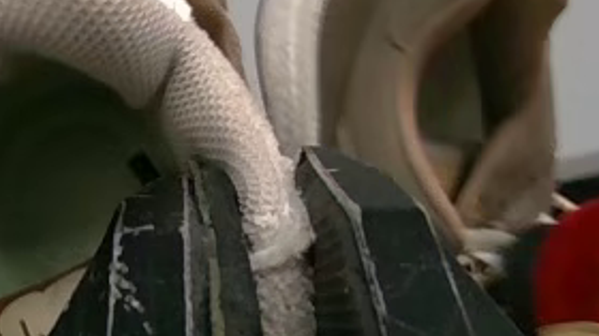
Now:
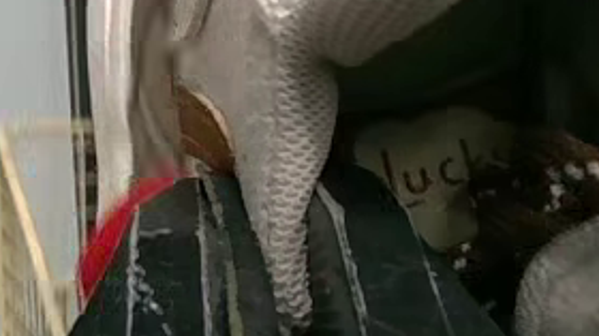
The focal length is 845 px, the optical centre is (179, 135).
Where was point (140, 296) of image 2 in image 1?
on the gripper
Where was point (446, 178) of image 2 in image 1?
moved
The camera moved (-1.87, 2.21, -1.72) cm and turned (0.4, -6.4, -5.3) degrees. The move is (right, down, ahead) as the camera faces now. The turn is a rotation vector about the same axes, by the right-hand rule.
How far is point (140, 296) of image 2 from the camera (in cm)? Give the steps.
Same point in image 1: it moves with the camera, so can't triangulate
Estimated depth ≈ 6.7 cm
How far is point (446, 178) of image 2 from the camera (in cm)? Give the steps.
Same point in image 1: it moved, so can't triangulate
Estimated depth ≈ 9.3 cm
